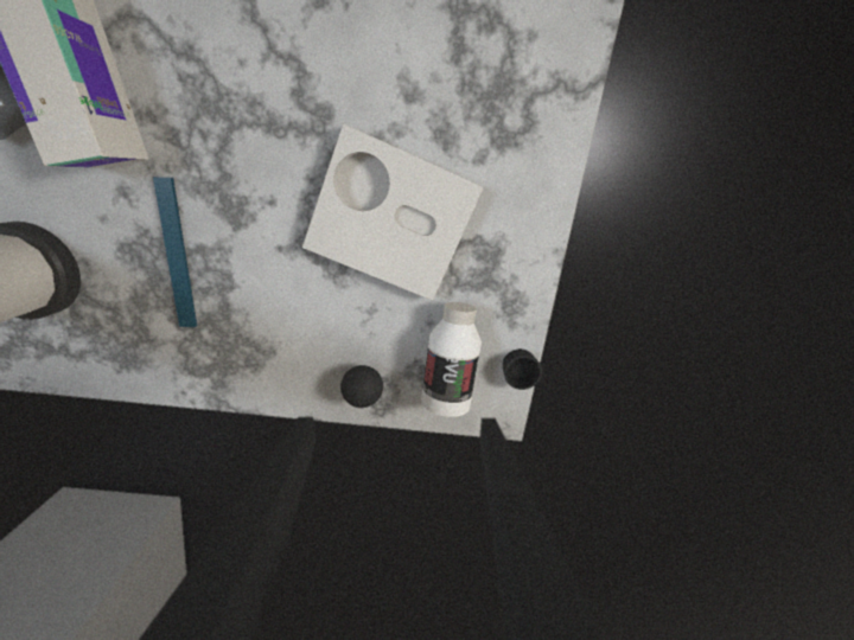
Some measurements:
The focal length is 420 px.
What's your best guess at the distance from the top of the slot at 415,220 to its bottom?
0.6 cm

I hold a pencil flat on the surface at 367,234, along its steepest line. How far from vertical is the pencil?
90 degrees

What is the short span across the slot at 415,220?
1.9 cm

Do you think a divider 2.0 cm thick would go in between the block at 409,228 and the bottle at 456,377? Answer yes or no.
No

